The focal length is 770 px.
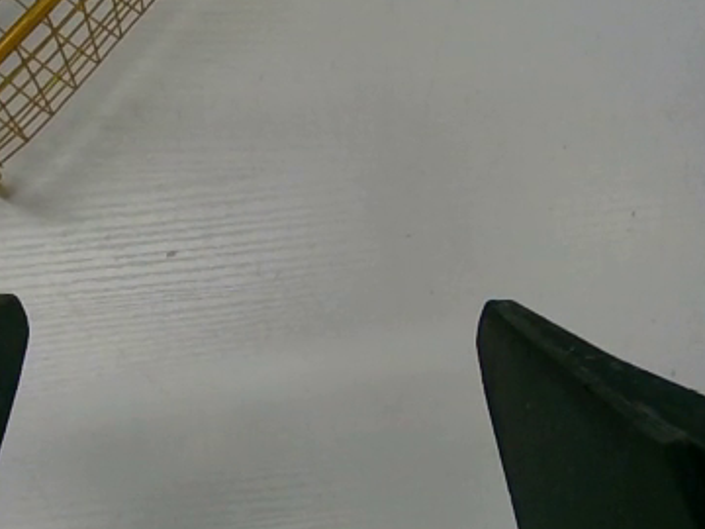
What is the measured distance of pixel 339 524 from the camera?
31.8cm

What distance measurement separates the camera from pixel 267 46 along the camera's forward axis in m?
0.333

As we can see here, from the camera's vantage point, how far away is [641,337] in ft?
1.175

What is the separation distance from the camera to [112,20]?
1.033 feet

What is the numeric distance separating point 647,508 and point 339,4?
297mm

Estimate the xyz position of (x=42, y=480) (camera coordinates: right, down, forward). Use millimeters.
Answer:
(-121, 85, 292)

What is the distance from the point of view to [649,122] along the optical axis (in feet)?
1.220

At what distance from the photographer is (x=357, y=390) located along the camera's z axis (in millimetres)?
325

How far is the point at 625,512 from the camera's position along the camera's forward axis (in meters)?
0.091

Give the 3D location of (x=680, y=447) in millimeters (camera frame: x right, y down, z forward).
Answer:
(33, 18, 80)

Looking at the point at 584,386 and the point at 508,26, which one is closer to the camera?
the point at 584,386

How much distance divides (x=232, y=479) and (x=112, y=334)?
76 mm

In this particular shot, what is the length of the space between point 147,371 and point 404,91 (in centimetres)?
16.6

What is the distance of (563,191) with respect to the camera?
1.173 ft

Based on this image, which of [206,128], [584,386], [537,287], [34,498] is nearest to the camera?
[584,386]

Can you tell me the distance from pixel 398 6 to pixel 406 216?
98 mm

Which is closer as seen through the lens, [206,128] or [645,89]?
[206,128]

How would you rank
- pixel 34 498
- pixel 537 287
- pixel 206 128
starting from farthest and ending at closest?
pixel 537 287, pixel 206 128, pixel 34 498

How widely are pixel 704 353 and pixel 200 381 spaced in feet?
0.747

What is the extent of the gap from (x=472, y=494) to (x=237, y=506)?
0.099 metres

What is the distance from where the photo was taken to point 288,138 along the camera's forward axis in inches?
13.01

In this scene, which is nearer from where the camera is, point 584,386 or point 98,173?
point 584,386

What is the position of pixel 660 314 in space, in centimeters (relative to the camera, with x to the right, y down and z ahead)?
(13.9, 2.2, 36.2)
